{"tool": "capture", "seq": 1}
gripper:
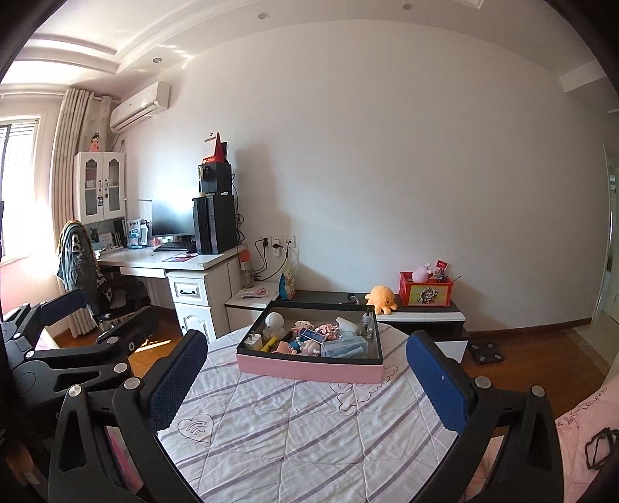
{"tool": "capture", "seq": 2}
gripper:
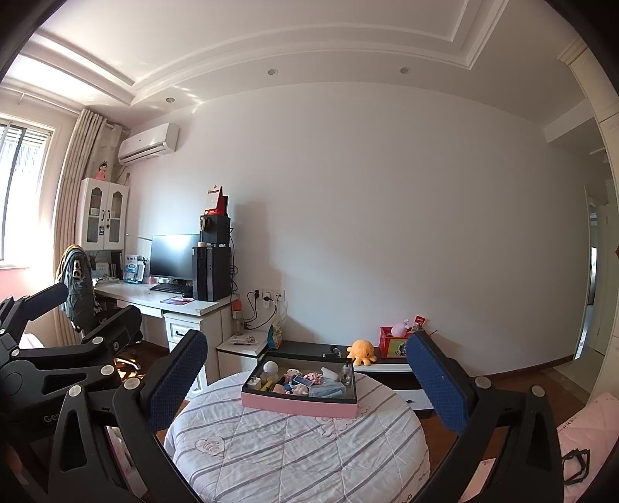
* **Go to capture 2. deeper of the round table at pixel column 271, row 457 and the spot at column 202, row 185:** the spot at column 202, row 185
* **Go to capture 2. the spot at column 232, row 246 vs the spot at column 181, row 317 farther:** the spot at column 232, row 246
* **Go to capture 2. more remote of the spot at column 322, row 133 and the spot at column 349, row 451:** the spot at column 322, row 133
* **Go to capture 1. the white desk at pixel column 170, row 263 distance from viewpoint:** 4.3 feet
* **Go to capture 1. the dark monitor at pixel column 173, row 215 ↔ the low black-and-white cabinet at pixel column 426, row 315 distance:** 6.3 feet
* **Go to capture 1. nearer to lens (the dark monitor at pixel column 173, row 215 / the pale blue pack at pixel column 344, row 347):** the pale blue pack
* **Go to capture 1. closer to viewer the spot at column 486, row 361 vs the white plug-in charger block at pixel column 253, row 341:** the white plug-in charger block at pixel column 253, row 341
